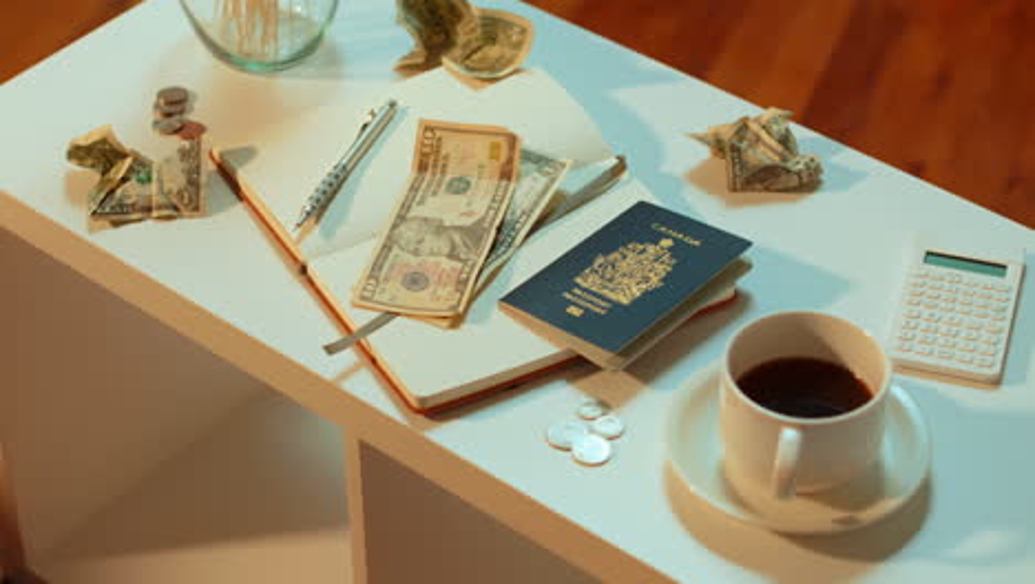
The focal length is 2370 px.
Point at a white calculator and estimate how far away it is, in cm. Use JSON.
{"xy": [956, 310], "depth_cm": 135.4}
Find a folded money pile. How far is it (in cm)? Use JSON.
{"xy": [456, 220], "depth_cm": 140.7}
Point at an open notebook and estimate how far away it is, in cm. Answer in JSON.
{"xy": [370, 211], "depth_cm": 142.0}
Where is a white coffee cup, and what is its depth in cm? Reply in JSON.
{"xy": [795, 436], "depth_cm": 118.2}
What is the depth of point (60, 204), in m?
1.452
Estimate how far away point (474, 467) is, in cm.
127.7
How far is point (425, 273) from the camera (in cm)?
137.1
